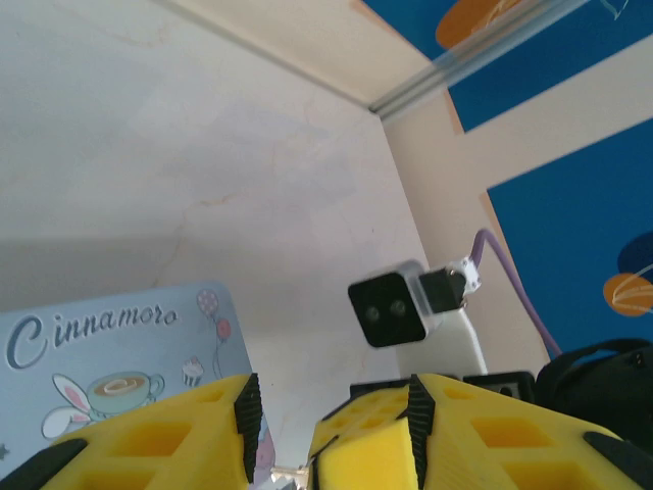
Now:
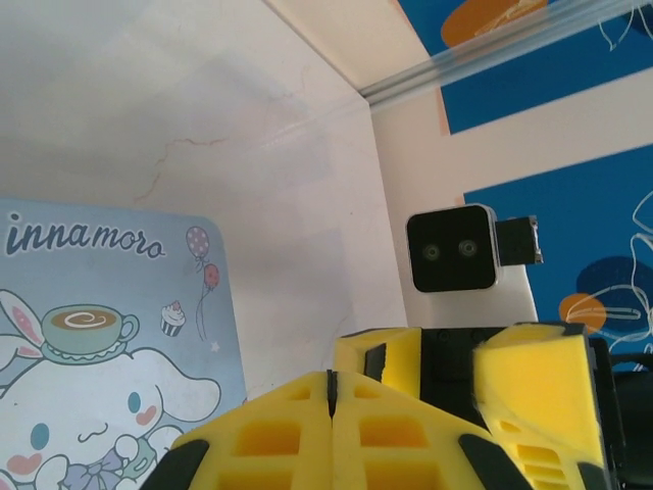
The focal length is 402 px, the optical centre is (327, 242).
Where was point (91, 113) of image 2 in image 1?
[116, 202]
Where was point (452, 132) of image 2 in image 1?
[465, 130]
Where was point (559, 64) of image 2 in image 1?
[564, 43]
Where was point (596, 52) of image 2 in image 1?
[599, 24]
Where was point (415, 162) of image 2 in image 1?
[434, 166]
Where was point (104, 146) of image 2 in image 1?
[130, 227]
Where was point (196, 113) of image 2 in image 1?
[206, 177]
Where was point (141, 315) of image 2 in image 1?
[165, 374]
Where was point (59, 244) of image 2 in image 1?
[93, 330]
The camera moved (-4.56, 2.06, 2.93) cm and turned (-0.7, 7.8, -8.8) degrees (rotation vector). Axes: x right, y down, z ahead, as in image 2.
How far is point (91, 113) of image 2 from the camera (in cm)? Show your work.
Same point in image 1: (116, 202)
Lens distortion: small
With the camera's turn undone = (116, 202) rotated by (0.7, -7.8, 8.8) degrees = (50, 154)
Parallax in x = 50 - 91 = -41 px
Pixels from centre = 50 - 327 = -277 px
Depth = (focal length * move right - pixels from centre * move ahead) / parallax = (402 * (-4.56) - (-277) * 2.93) / (-41) = (-1833.12 - (-811.61)) / (-41) = -1021.51 / (-41) = 24.9 cm
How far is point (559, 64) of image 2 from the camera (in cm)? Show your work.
Same point in image 1: (564, 43)
Lens distortion: small
With the camera's turn undone = (564, 43) rotated by (0.7, -7.8, 8.8) degrees = (522, 83)
Parallax in x = 522 - 559 = -37 px
Pixels from centre = 522 - 327 = 195 px
Depth = (focal length * move right - pixels from centre * move ahead) / parallax = (402 * (-4.56) - 195 * 2.93) / (-37) = (-1833.12 - 571.35) / (-37) = -2404.47 / (-37) = 65.0 cm
